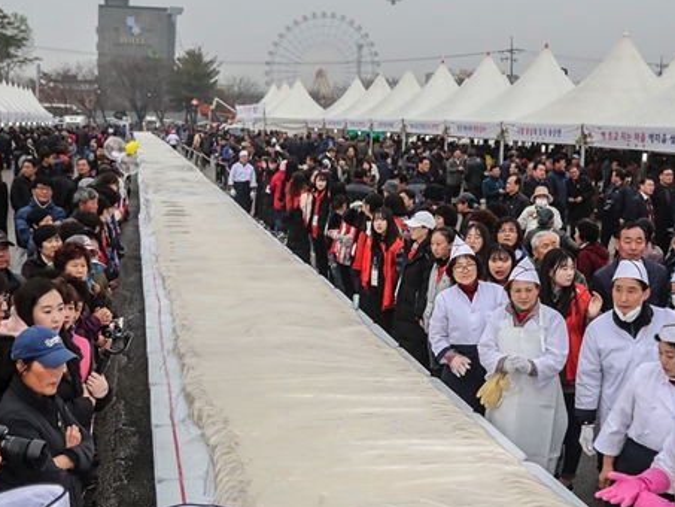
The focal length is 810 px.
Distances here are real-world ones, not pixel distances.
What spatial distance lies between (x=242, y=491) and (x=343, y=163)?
14.1m

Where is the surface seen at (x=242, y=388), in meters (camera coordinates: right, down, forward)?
(-0.46, 0.65, 3.87)

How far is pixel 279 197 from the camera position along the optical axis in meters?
12.4

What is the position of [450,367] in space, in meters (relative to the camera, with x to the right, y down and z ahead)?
(0.66, 0.67, 4.83)

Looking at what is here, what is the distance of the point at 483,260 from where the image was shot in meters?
5.51

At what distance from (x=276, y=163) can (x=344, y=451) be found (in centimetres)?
1277

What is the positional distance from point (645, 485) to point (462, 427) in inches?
29.6

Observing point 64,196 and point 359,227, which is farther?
point 64,196

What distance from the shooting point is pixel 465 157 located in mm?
19800

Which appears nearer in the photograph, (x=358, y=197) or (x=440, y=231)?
(x=440, y=231)

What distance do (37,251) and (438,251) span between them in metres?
2.99

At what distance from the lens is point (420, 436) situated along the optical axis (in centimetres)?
340

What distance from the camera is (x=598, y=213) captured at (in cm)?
1522

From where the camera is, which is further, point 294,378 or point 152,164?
point 152,164

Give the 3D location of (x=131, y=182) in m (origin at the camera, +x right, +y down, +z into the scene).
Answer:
(-5.94, -2.05, 23.05)

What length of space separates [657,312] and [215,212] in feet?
27.4

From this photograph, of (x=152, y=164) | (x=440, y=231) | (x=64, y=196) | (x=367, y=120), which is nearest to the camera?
(x=440, y=231)

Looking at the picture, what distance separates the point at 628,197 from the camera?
10526 mm

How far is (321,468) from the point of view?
9.95 ft

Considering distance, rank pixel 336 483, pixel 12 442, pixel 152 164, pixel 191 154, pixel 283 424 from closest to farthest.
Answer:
1. pixel 12 442
2. pixel 336 483
3. pixel 283 424
4. pixel 152 164
5. pixel 191 154

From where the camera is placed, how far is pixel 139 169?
69.1 ft

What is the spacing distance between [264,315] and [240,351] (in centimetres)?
84

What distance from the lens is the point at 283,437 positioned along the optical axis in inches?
130
